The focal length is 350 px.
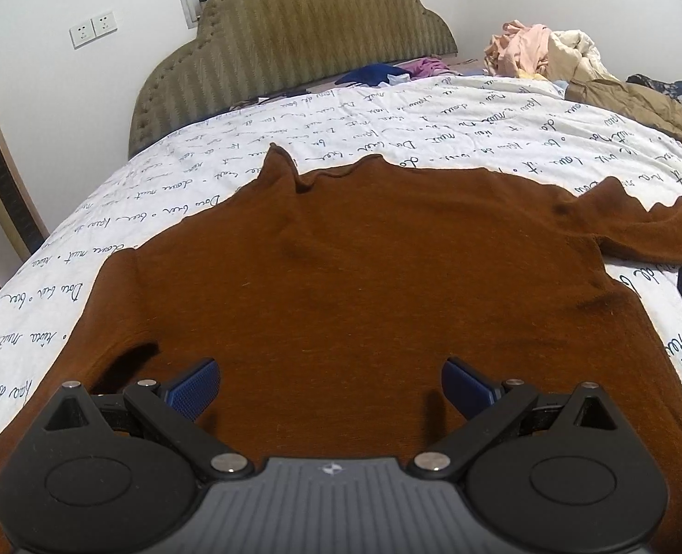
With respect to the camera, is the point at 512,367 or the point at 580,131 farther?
the point at 580,131

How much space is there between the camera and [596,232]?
0.736 feet

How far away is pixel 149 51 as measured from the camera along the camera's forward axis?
0.912 meters

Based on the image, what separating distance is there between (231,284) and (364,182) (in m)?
0.182

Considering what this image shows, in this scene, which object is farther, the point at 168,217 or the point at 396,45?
the point at 396,45

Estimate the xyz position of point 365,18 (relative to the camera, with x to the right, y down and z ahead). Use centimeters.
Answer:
(13.2, -130.0, 138.4)

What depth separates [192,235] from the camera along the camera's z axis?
0.320 metres

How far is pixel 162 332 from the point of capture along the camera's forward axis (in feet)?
0.718

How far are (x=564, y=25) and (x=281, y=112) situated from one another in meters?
1.951

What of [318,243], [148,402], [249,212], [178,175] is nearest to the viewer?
[148,402]

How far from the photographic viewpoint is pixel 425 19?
1.642m

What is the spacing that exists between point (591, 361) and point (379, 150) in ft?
1.194

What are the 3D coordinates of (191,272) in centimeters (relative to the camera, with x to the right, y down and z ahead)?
(-12.5, -0.4, 27.0)

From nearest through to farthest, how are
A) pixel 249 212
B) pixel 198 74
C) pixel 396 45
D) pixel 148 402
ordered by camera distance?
pixel 148 402
pixel 249 212
pixel 198 74
pixel 396 45

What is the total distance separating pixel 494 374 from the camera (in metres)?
0.158

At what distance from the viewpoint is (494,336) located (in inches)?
6.97

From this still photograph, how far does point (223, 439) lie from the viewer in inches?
6.10

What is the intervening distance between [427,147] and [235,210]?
0.259 meters

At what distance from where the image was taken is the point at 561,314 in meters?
0.176

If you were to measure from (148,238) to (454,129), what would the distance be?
1.459ft

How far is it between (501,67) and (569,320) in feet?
3.519

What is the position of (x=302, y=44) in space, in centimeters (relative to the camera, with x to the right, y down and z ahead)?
(-16.1, -101.5, 125.7)
